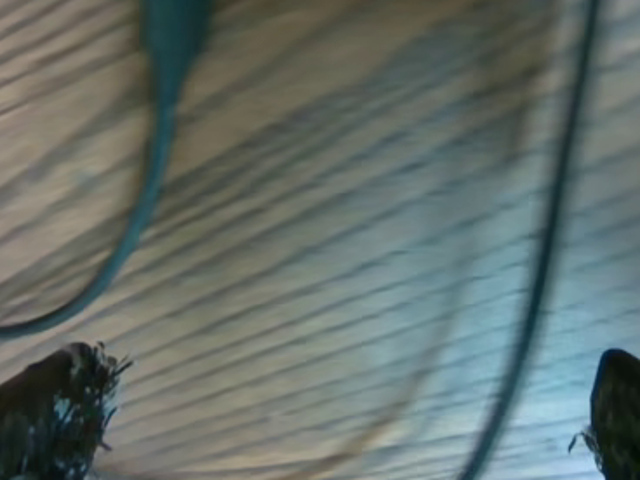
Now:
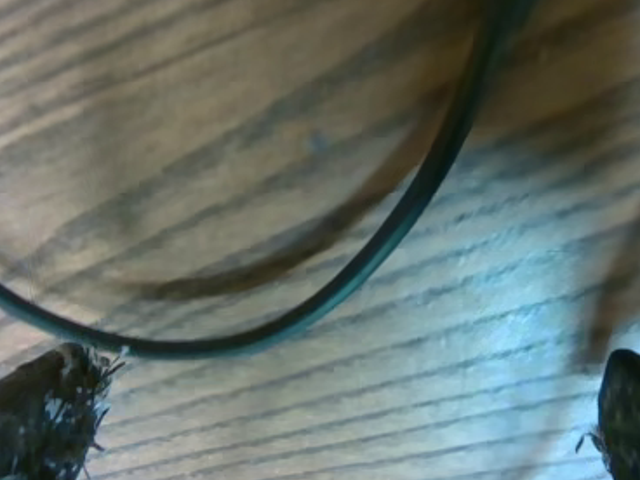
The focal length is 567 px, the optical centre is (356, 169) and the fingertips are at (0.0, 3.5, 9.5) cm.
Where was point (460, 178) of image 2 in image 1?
[174, 196]
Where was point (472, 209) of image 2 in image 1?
[191, 216]
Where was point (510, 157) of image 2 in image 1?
[203, 183]
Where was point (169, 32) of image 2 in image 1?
out of view
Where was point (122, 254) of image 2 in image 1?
out of view
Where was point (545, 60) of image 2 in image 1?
[206, 118]
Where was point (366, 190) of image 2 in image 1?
[121, 206]
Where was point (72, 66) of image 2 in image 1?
out of view
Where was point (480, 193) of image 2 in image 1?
[194, 205]
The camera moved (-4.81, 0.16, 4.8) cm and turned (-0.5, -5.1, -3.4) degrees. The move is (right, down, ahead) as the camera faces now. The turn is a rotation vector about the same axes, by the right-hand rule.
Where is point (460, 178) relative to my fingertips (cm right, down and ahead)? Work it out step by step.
In image 1: (174, 196)
Lens distortion: small
Without the rotation = (174, 196) rotated by (0.5, 5.1, 3.4) degrees = (227, 181)
Shift in x = 227 - 460 = -233 px
Pixels from centre = 227 - 356 = -129 px
Depth = (focal length × move right - pixels from centre × move ahead) / shift = (567 × (-4.81) - (-129) × 4.8) / (-233) = (-2727.27 - (-619.2)) / (-233) = -2108.07 / (-233) = 9.0 cm
Right of the camera = (x - centre x) × depth / focal length = (460 - 356) × 9.0 / 567 = 1.7 cm
Down from the camera = (y - centre y) × depth / focal length = (178 - 169) × 9.0 / 567 = 0.1 cm
Offset = (right, down, depth) - fingertips = (1.7, 0.1, 9.0) - (0.0, 3.5, 9.5) = (1.7, -3.4, -0.5) cm
Would closing now pinch that exact spot? no
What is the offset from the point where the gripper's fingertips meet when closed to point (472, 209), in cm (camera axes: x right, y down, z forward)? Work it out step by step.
In image 1: (191, 216)
Lens distortion: small
Without the rotation = (191, 216) rotated by (0.5, 5.1, 3.4) degrees = (242, 202)
Shift in x = 242 - 472 = -230 px
Pixels from centre = 242 - 356 = -114 px
Depth = (focal length × move right - pixels from centre × move ahead) / shift = (567 × (-4.81) - (-114) × 4.8) / (-230) = (-2727.27 - (-547.2)) / (-230) = -2180.07 / (-230) = 9.5 cm
Right of the camera = (x - centre x) × depth / focal length = (472 - 356) × 9.5 / 567 = 1.9 cm
Down from the camera = (y - centre y) × depth / focal length = (209 - 169) × 9.5 / 567 = 0.7 cm
Offset = (right, down, depth) - fingertips = (1.9, 0.7, 9.5) - (0.0, 3.5, 9.5) = (1.9, -2.8, 0.0) cm
Would closing now pinch that exact spot? no
